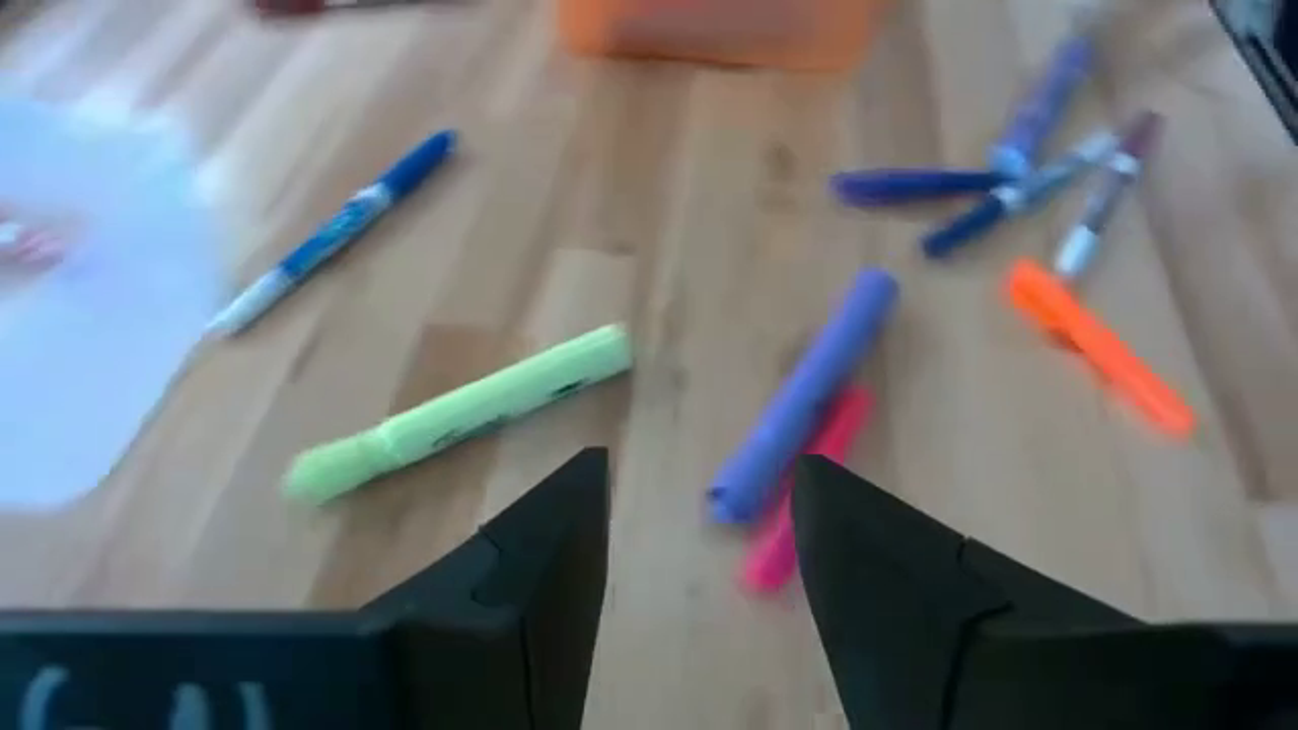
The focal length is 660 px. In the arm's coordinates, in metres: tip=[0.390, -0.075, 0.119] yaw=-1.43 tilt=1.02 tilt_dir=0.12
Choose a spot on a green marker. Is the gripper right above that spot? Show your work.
Green marker: at (461, 414)
Where the gripper would land: (673, 663)
Gap right in the picture ≈ -0.073 m
Gap up in the picture ≈ 0.075 m
Picture right, in the arm's axes = (cos(yaw), sin(yaw)) = (cos(-1.43), sin(-1.43)) = (0.140, -0.990)
Picture up, in the arm's axes = (-sin(yaw), cos(yaw)) = (0.990, 0.140)
Move = gap right · picture right + gap up · picture up = -0.073 · (0.140, -0.990) + 0.075 · (0.990, 0.140) = (0.064, 0.083) m
Target = tip + move = (0.390, -0.075) + (0.064, 0.083) = (0.454, 0.008) m
Distance to move = √(0.064² + 0.083²) = 0.105 m
Lined up (within 0.02 m)? 0.105 ≥ 0.02, so no
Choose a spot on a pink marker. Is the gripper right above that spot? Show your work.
Pink marker: at (773, 556)
Where the gripper would land: (673, 663)
Gap right in the picture ≈ 0.032 m
Gap up in the picture ≈ 0.030 m
Picture right, in the arm's axes = (cos(yaw), sin(yaw)) = (cos(-1.43), sin(-1.43)) = (0.140, -0.990)
Picture up, in the arm's axes = (-sin(yaw), cos(yaw)) = (0.990, 0.140)
Move = gap right · picture right + gap up · picture up = 0.032 · (0.140, -0.990) + 0.030 · (0.990, 0.140) = (0.034, -0.027) m
Target = tip + move = (0.390, -0.075) + (0.034, -0.027) = (0.424, -0.102) m
Distance to move = √(0.034² + (-0.027)²) = 0.043 m
Lined up (within 0.02 m)? 0.043 ≥ 0.02, so no
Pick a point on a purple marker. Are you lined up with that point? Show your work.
Purple marker: at (741, 493)
Where the gripper would land: (673, 663)
Gap right in the picture ≈ 0.022 m
Gap up in the picture ≈ 0.047 m
Picture right, in the arm's axes = (cos(yaw), sin(yaw)) = (cos(-1.43), sin(-1.43)) = (0.140, -0.990)
Picture up, in the arm's axes = (-sin(yaw), cos(yaw)) = (0.990, 0.140)
Move = gap right · picture right + gap up · picture up = 0.022 · (0.140, -0.990) + 0.047 · (0.990, 0.140) = (0.050, -0.015) m
Target = tip + move = (0.390, -0.075) + (0.050, -0.015) = (0.440, -0.090) m
Distance to move = √(0.050² + (-0.015)²) = 0.052 m
Lined up (within 0.02 m)? 0.052 ≥ 0.02, so no
